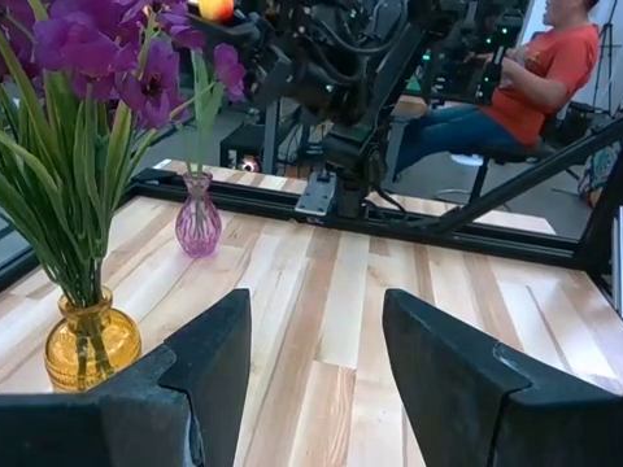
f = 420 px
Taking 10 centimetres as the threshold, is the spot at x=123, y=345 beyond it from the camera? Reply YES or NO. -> YES
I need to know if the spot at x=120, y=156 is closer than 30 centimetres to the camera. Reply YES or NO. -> YES
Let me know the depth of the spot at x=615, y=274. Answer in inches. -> ~23.3 inches
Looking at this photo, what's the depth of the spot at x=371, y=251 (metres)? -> ~0.641 metres
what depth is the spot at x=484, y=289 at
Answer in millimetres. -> ~580 millimetres
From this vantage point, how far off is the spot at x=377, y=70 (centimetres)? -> ~57.4 centimetres
